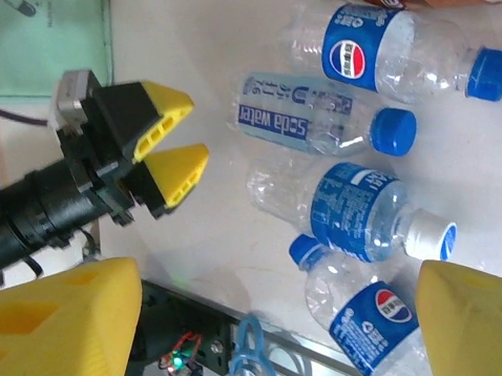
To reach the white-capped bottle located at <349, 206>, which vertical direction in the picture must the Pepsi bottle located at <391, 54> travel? down
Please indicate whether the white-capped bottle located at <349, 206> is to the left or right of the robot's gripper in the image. right
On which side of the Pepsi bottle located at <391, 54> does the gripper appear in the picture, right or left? left
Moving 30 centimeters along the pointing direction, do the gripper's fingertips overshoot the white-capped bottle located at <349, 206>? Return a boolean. true
